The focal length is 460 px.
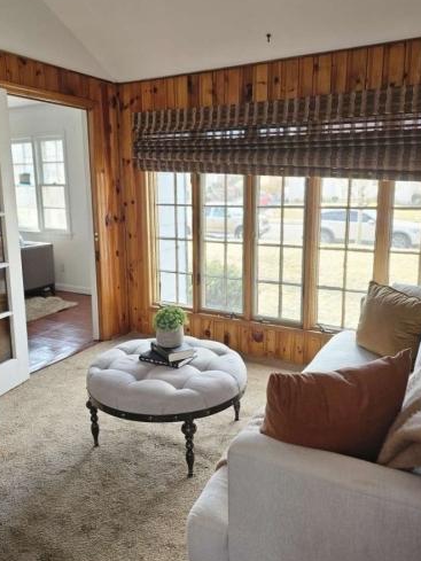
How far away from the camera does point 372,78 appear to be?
3.02m

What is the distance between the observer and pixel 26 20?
299cm

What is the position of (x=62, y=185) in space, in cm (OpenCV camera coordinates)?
(-195, -126, 599)

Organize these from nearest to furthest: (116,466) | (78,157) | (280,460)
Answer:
(280,460) < (116,466) < (78,157)

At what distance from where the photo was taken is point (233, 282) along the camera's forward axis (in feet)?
12.8

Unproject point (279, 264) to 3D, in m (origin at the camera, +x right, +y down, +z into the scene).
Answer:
(0.54, -0.13, 3.67)

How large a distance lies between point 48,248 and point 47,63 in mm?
2969

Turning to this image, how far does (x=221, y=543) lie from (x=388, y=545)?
498mm

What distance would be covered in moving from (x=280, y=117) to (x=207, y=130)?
0.59 meters

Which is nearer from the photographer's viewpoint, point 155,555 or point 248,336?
point 155,555

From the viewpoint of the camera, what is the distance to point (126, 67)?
369 centimetres

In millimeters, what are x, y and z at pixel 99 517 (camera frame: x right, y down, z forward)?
(-485, 1032, 2007)

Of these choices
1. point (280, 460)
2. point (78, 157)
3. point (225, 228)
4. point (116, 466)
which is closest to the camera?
point (280, 460)

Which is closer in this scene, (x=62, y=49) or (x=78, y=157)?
(x=62, y=49)

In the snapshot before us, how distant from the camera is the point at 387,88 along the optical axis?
2.93 meters

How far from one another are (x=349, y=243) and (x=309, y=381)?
218cm

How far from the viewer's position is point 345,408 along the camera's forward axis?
1353 mm

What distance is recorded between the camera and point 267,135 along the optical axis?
10.9 ft

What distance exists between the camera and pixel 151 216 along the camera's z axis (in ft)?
13.6

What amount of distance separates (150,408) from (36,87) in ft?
8.20

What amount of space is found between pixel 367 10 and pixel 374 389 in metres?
2.34

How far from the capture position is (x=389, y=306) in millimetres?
2617

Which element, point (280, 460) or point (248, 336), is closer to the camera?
point (280, 460)
